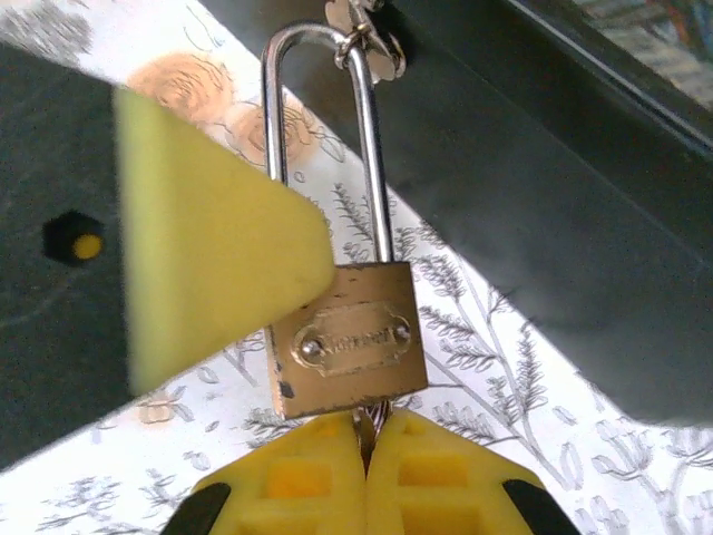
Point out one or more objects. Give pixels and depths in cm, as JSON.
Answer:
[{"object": "key", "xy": [369, 422], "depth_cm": 8.2}]

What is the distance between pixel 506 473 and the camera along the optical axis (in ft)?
0.213

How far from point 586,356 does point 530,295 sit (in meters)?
0.022

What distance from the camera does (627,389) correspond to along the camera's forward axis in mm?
113

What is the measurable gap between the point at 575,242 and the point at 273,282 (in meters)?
0.064

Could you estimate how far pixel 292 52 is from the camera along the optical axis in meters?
0.139

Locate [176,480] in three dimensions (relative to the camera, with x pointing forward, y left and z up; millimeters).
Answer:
(120, 51, -59)

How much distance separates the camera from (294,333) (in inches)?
2.93

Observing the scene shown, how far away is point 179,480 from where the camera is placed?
0.120 metres

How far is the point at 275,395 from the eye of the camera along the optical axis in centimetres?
7.4

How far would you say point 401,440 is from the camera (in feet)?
0.247

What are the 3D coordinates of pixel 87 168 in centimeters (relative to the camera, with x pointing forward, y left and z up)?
(4.6, 2.9, 1.0)

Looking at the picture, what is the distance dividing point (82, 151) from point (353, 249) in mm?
99

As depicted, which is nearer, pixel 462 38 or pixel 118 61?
pixel 462 38

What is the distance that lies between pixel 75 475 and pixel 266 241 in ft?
0.355

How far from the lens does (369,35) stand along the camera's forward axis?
0.093m

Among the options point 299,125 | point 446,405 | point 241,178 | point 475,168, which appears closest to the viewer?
point 241,178

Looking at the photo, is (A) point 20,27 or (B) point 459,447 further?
(A) point 20,27
